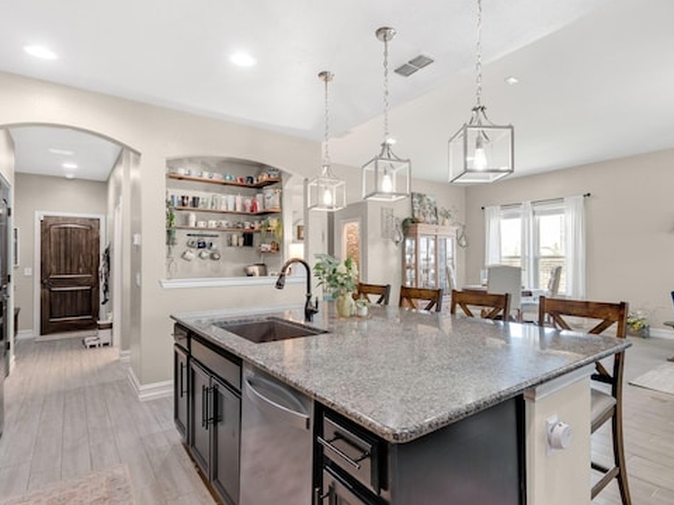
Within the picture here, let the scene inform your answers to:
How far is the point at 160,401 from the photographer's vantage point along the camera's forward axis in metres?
3.65

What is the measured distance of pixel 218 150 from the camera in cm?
419

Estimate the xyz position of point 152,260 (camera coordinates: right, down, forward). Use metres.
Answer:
(-1.72, 0.08, 3.83)

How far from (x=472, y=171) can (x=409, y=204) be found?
581cm

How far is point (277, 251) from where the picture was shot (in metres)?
5.22

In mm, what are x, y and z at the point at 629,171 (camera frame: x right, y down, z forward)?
(4732, -1299, 5909)

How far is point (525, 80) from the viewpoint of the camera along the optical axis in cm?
348

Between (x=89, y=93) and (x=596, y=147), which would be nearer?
(x=89, y=93)

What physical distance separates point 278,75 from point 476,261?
6.39 meters

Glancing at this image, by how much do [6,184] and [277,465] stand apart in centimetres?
458

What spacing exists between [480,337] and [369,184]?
5.93 meters

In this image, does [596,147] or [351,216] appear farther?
[351,216]

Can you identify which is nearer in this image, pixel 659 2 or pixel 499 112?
pixel 659 2

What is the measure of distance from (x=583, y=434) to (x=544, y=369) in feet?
1.60

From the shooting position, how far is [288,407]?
1.31 meters

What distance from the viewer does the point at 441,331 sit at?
198 centimetres

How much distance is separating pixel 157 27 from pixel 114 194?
13.7ft

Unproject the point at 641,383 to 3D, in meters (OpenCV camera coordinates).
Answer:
(3.07, 1.33, 3.63)

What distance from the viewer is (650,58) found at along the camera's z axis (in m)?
3.04

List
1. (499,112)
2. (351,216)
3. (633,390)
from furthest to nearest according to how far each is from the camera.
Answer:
(351,216), (499,112), (633,390)

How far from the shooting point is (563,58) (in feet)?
10.1

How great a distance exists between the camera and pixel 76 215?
23.4 ft

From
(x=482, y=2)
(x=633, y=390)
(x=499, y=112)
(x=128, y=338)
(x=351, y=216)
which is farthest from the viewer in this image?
(x=351, y=216)
